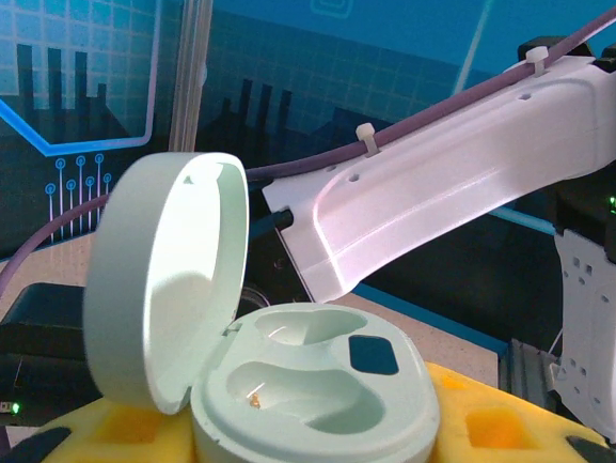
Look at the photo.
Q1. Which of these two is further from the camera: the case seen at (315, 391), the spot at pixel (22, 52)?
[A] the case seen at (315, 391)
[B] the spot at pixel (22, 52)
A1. B

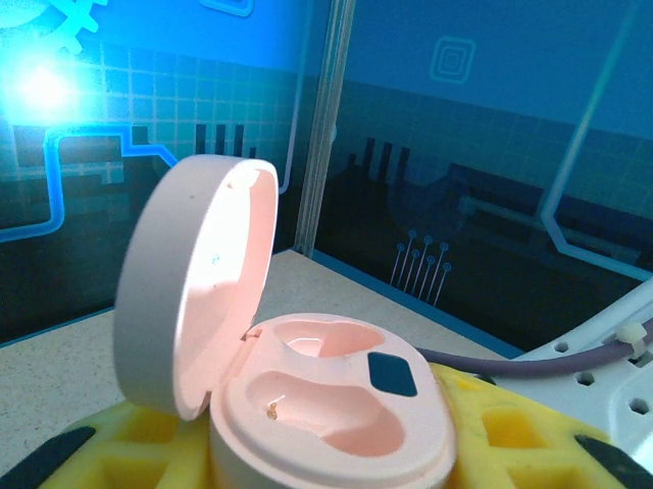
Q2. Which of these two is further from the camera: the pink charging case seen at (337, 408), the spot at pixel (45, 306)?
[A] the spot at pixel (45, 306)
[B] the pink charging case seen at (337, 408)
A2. A

